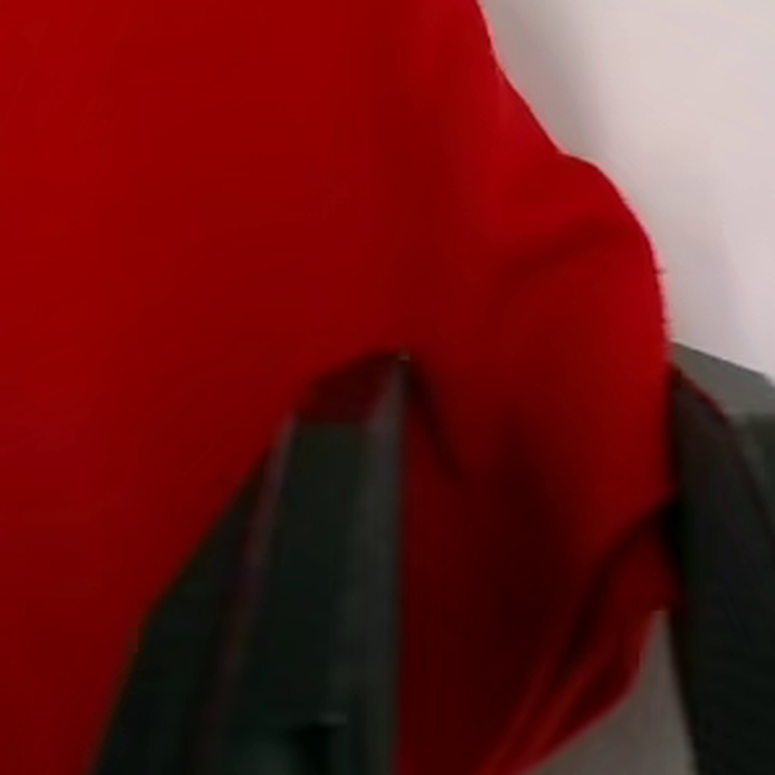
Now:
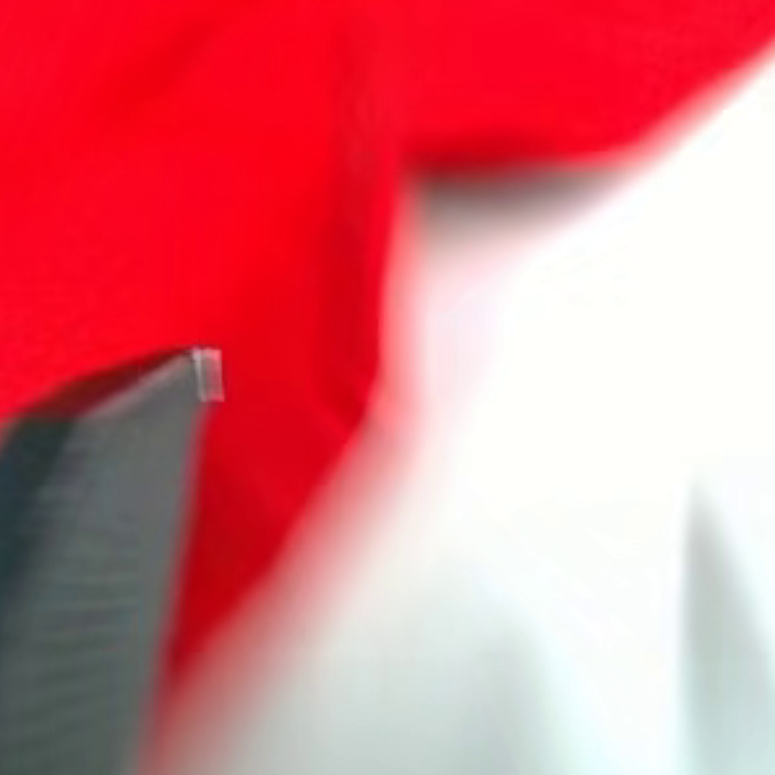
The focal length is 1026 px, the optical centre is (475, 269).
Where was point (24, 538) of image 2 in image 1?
on the gripper
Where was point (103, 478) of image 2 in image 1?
on the gripper
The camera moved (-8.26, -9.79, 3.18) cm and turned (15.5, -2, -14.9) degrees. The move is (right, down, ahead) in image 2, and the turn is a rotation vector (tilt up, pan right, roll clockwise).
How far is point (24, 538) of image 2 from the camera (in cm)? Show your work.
Same point in image 1: it moves with the camera, so can't triangulate
Estimated depth ≈ 6.4 cm
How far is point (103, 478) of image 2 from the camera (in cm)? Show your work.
Same point in image 1: it moves with the camera, so can't triangulate
Estimated depth ≈ 7.4 cm
